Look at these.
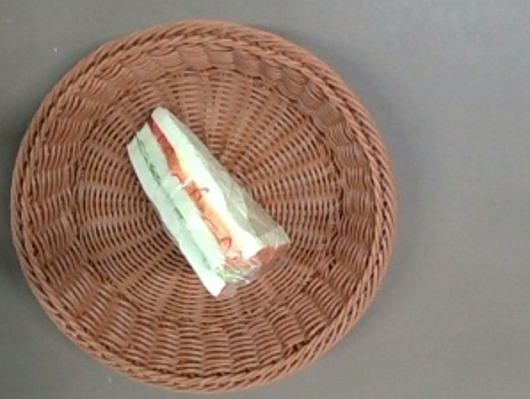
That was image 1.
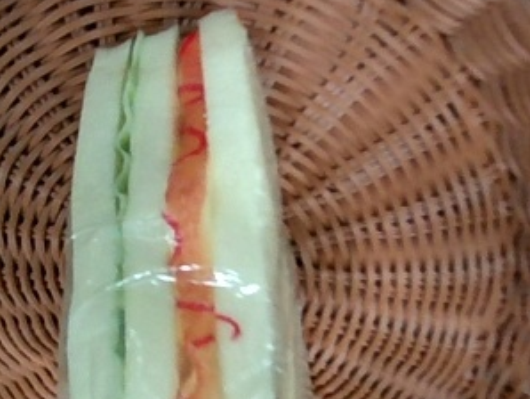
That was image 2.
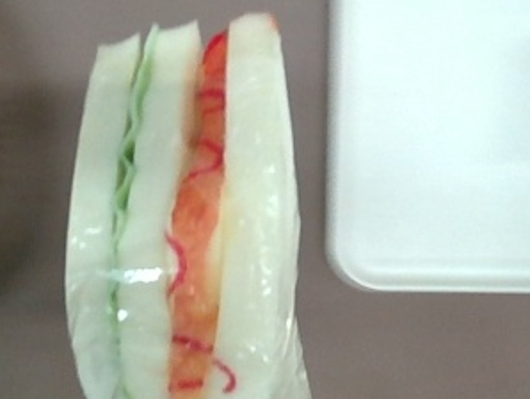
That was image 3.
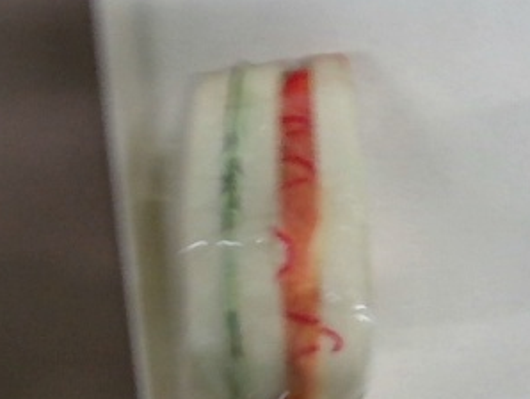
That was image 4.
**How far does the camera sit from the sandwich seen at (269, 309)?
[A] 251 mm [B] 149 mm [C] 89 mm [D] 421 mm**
[B] 149 mm

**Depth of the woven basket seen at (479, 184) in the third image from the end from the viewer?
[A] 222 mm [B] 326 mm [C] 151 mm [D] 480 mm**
[A] 222 mm

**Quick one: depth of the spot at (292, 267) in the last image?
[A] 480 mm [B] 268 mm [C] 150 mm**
[C] 150 mm

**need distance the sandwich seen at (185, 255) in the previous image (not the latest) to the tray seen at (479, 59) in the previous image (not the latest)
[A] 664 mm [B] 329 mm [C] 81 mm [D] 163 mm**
[B] 329 mm

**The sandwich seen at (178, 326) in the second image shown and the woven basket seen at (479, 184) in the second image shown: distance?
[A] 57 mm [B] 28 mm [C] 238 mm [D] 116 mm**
[D] 116 mm

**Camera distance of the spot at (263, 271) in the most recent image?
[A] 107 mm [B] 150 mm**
[B] 150 mm

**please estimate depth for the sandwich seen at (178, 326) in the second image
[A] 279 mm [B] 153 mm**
[B] 153 mm

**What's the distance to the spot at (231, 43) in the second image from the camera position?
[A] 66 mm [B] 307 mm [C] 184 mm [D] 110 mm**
[C] 184 mm

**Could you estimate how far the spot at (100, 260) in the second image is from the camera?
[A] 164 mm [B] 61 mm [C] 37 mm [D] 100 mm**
[A] 164 mm

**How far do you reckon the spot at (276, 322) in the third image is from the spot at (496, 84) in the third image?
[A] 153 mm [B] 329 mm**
[B] 329 mm

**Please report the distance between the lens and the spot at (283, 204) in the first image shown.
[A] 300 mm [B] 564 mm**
[B] 564 mm

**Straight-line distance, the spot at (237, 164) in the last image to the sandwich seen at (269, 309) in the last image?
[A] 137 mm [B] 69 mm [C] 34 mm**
[C] 34 mm

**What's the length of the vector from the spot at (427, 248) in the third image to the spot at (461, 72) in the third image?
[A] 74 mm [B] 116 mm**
[B] 116 mm

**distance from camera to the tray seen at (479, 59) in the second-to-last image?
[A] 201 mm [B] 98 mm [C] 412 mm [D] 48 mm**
[C] 412 mm

